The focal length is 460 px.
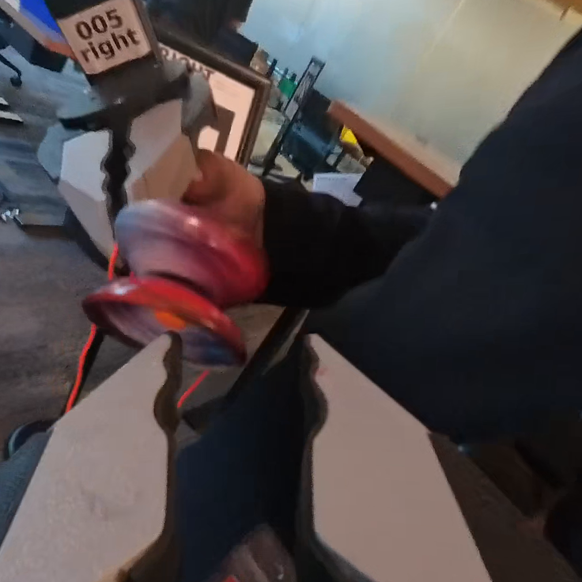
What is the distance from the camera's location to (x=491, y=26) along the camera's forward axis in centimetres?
313.8

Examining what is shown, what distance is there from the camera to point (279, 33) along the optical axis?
3.802m

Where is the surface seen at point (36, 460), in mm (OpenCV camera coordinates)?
(-48, 32, 77)

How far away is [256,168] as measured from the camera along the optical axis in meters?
4.710

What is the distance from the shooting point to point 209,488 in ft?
0.797

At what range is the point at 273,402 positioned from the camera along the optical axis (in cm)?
25.6

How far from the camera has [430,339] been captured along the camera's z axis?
220mm

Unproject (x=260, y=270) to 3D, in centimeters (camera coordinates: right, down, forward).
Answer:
(-1.1, -0.4, 14.9)

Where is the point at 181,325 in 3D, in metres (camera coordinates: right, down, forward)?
(-0.034, 0.012, 0.137)

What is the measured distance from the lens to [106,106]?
9.69 inches

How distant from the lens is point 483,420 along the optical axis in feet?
0.612

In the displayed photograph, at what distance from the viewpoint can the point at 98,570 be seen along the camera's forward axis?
0.058m
